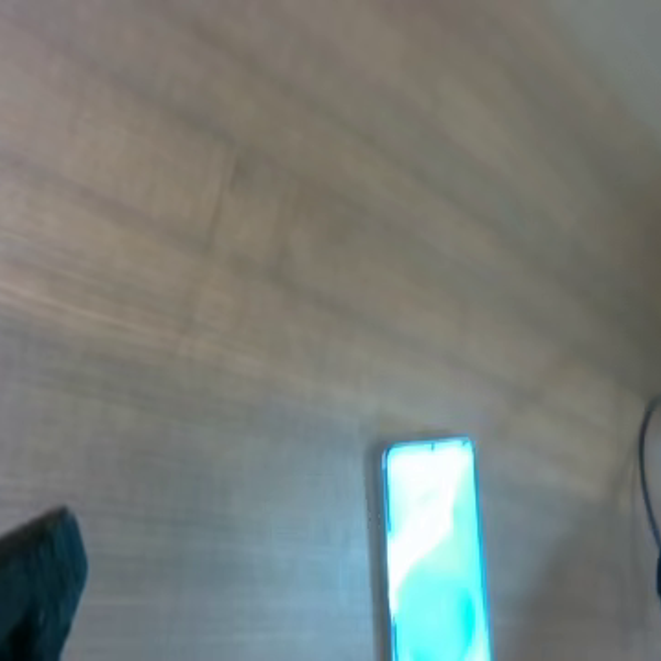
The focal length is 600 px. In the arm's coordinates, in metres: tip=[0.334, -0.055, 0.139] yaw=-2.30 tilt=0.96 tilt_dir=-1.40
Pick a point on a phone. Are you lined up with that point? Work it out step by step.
Phone: pixel (436, 577)
Spot straight below the gripper: (79, 503)
Error right in the picture ~ 0.177 m
Error up in the picture ~ -0.040 m
Picture right, in the arm's axes = (cos(yaw), sin(yaw)) = (cos(-2.30), sin(-2.30)) = (-0.666, -0.746)
Picture up, in the arm's axes = (-sin(yaw), cos(yaw)) = (0.746, -0.666)
Move = error right * picture right + error up * picture up = 0.177 * (-0.666, -0.746) + (-0.040) * (0.746, -0.666) = (-0.148, -0.105) m
Target = tip + move = (0.334, -0.055) + (-0.148, -0.105) = (0.186, -0.160) m
Length of the move = sqrt((-0.148)**2 + (-0.105)**2) = 0.181 m
Lined up (within 0.02 m)? 0.181 >= 0.02, so no
